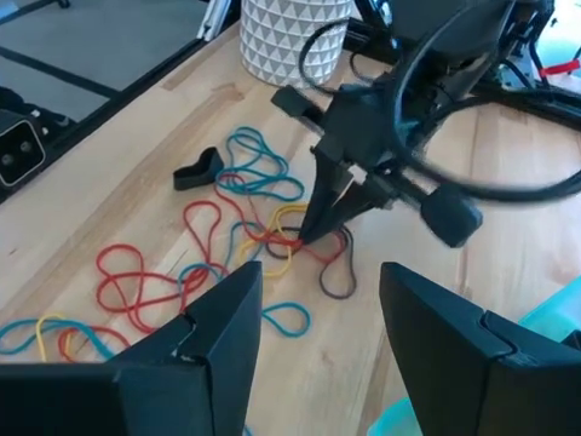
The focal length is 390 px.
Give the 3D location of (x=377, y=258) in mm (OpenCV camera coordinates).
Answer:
(75, 35, 342)

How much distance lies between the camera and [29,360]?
24.6cm

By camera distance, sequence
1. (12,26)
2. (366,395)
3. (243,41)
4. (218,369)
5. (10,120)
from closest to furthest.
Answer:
(218,369) → (366,395) → (10,120) → (243,41) → (12,26)

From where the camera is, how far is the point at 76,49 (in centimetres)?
194.5

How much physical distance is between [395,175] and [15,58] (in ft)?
7.074

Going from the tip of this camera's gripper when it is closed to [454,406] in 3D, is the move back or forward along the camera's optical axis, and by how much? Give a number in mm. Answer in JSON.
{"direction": "back", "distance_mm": 38}

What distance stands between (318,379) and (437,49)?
220 mm

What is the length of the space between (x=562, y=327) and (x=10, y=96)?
816mm

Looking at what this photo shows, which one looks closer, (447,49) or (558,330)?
(447,49)

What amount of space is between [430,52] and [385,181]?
0.095m

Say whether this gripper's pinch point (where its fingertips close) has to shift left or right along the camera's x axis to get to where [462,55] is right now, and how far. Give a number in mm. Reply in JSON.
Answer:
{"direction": "right", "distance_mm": 89}

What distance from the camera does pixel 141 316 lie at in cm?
27.5

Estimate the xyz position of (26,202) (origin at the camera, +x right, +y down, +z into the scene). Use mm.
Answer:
(-216, -12, 320)

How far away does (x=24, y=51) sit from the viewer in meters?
1.860

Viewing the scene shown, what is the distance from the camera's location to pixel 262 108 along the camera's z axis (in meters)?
0.457

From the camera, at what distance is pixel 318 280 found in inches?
12.51

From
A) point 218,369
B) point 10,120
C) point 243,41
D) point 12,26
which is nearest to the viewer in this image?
point 218,369

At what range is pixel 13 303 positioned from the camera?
0.875ft

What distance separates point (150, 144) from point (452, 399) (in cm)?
37.3

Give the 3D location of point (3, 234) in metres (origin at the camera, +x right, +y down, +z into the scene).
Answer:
(-0.219, 0.012, 0.299)

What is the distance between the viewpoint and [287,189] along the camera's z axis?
1.239 feet

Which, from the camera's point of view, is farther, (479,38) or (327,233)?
(327,233)

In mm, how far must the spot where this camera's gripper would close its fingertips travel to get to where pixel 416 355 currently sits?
31

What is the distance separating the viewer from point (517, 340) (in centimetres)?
6.5

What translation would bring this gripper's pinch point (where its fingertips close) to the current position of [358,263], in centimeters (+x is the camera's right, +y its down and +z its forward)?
(4.7, 2.1, 22.6)

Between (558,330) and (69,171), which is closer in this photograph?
(558,330)

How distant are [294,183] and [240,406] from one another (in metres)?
0.314
